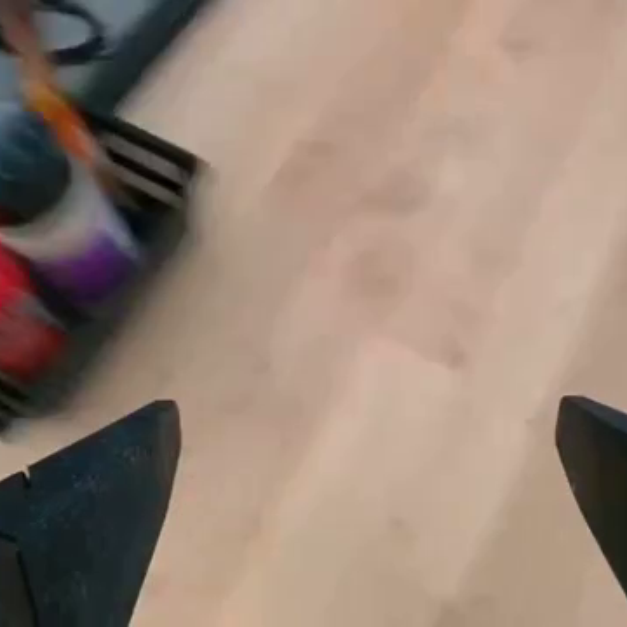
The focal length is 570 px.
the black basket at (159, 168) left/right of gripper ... left
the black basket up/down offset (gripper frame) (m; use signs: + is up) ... 0.029
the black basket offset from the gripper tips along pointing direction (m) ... 0.206
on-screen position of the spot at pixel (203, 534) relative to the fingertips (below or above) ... below
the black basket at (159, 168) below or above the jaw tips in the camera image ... above
